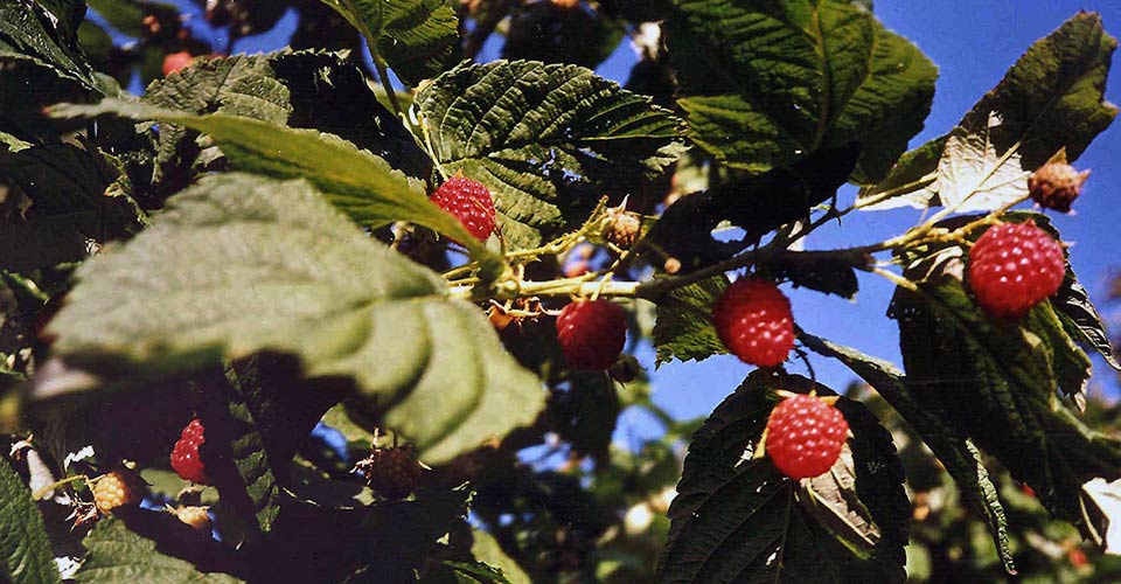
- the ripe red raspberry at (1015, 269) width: 0.7 inches.
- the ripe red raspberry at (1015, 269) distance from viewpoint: 9.7 inches.
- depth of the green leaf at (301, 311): 7.7 inches.
